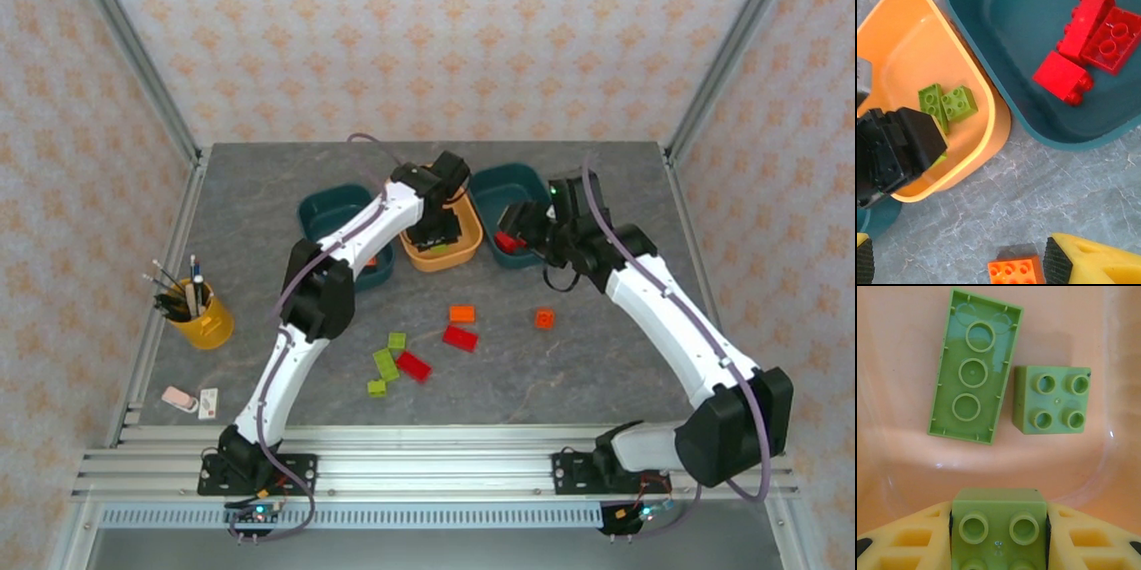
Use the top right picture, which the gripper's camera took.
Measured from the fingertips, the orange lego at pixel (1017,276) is two hundred twenty-four millimetres away.
